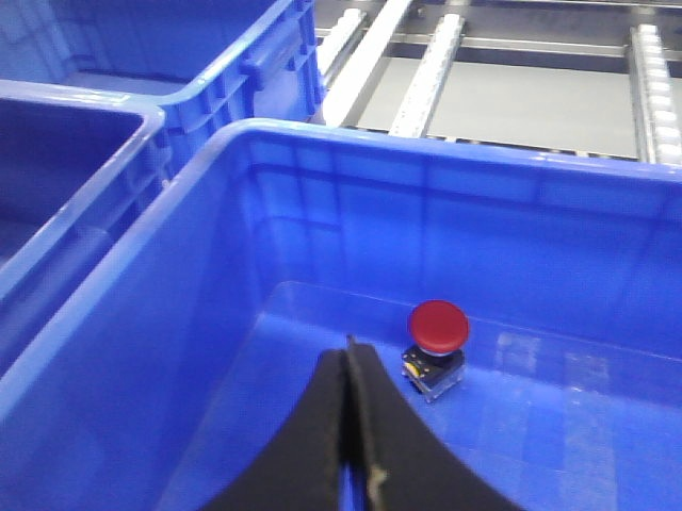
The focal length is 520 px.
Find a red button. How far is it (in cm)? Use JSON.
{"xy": [439, 327], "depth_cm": 31.7}
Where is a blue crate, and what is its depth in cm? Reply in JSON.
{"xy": [299, 236], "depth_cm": 39.8}
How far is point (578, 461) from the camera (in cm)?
32.4
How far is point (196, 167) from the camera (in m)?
0.32
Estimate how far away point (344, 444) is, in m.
0.09
